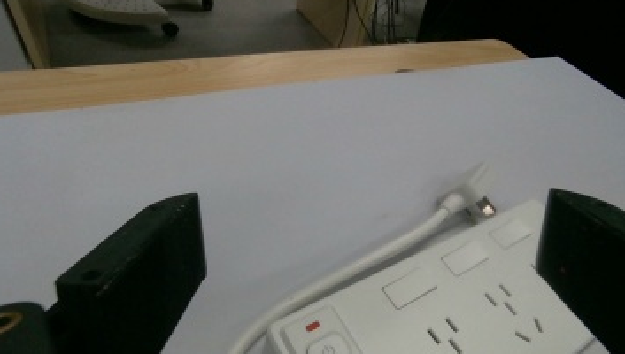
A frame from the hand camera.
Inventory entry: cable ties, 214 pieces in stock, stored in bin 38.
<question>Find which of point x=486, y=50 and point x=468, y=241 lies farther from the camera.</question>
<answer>point x=486, y=50</answer>
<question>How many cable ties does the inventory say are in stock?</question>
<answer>The inventory lists 214 pieces in stock.</answer>
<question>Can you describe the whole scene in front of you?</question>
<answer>A white power strip with its cable and plug lies on a pale tabletop, with two dark gripper fingers on either side of the view. Behind the table's wooden edge there is a grey floor, the base of a wheeled chair and some dark cables near a wooden piece of furniture.</answer>
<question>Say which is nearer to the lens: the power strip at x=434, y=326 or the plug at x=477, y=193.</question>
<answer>the power strip</answer>
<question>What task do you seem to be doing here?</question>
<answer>I seem to be reaching for a power strip or its plug on the table.</answer>
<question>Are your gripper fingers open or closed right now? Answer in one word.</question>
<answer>Open</answer>
